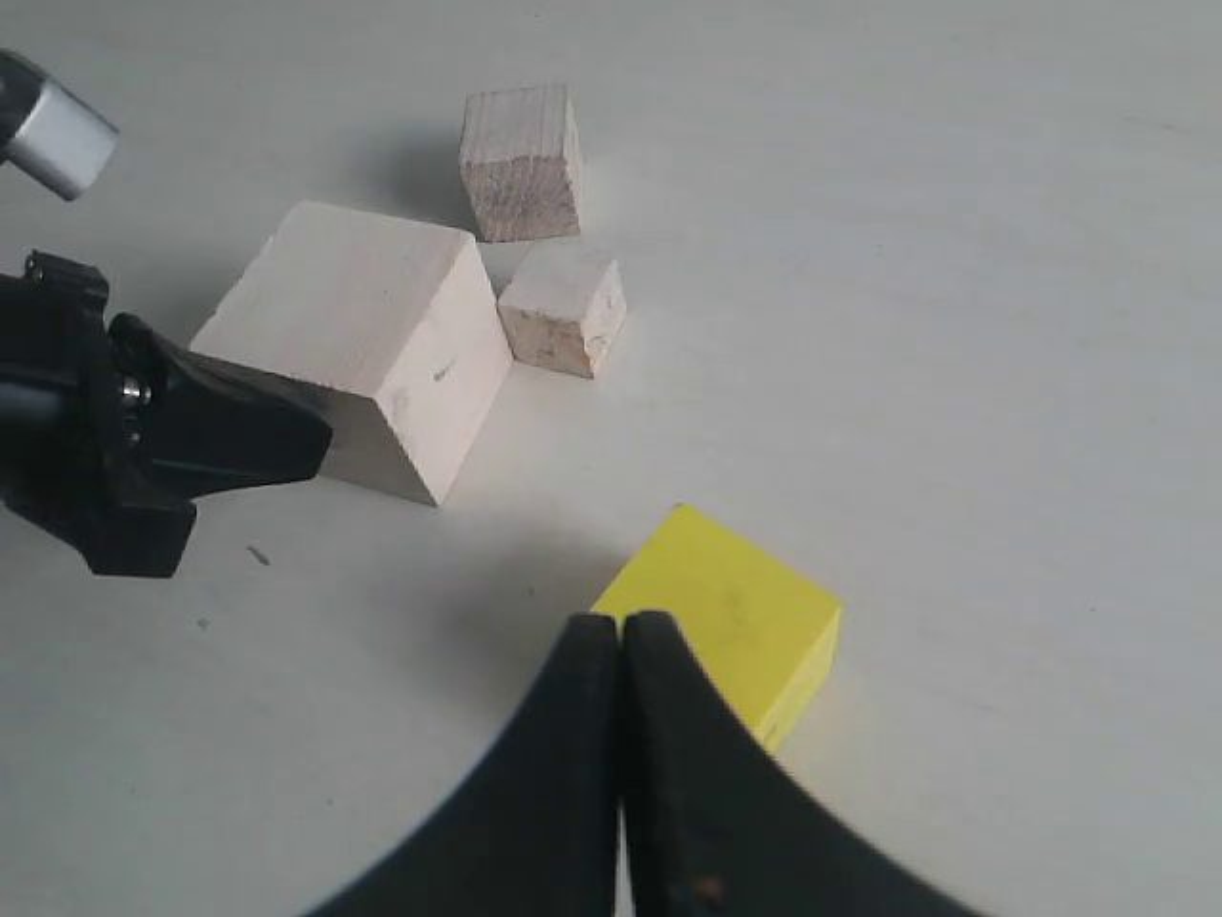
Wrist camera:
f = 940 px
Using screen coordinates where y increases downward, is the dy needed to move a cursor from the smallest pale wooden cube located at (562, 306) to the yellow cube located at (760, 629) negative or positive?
Positive.
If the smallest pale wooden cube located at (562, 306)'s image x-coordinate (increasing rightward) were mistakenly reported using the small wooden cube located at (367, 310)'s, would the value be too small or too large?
Too small.
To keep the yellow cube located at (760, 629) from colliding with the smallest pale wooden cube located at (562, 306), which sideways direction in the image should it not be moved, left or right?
Left.
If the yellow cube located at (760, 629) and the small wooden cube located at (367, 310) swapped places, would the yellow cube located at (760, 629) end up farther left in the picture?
Yes.
